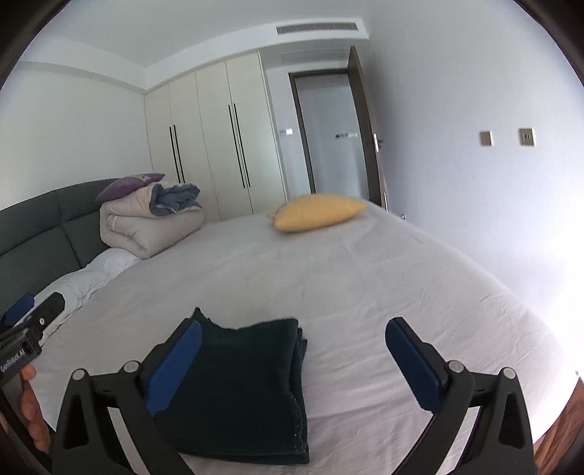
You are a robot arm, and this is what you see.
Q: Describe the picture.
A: A gripper's open jaws face a dark garment lying on a bed with a pale sheet, with a yellow pillow, rolled bedding, tall wardrobes and a doorway beyond.
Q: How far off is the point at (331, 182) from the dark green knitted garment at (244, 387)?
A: approx 378.2 centimeters
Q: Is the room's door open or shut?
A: Open
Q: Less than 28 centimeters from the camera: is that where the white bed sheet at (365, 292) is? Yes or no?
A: no
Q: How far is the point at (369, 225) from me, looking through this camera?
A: Roughly 89.4 centimeters.
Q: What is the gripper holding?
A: The gripper isn't holding anything.
